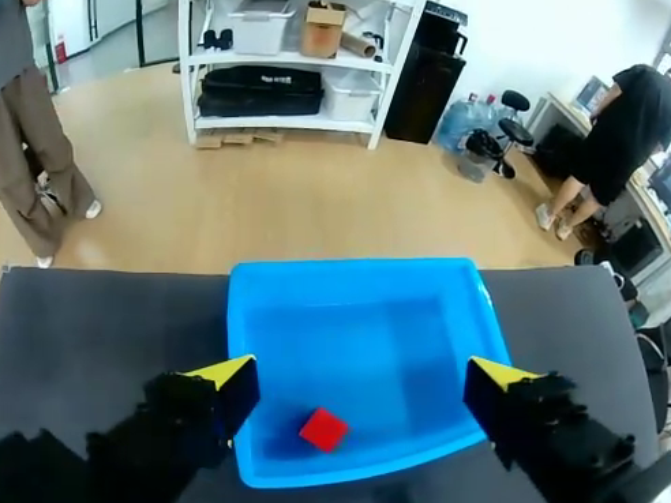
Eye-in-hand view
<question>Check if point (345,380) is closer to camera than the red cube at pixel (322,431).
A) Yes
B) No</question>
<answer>B)</answer>
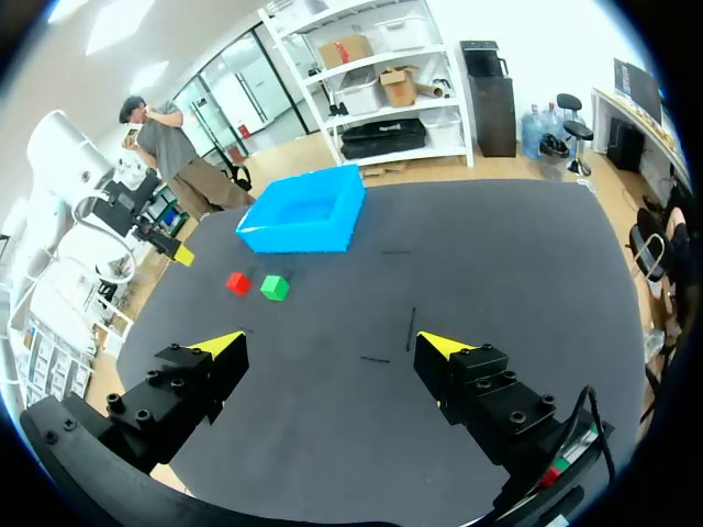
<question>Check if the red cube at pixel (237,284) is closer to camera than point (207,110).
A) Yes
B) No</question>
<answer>A)</answer>
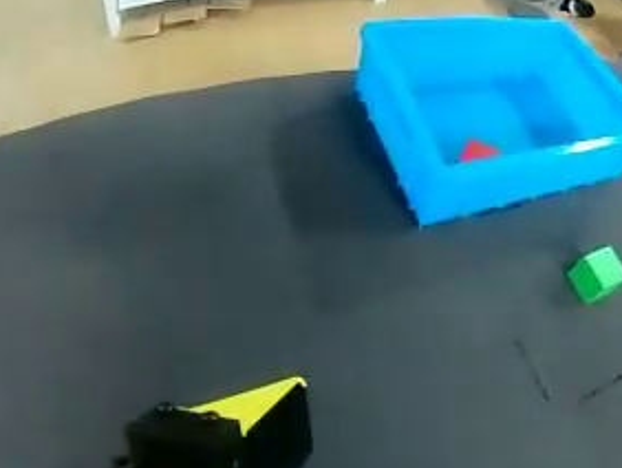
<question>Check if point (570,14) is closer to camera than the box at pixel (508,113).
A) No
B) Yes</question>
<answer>A)</answer>
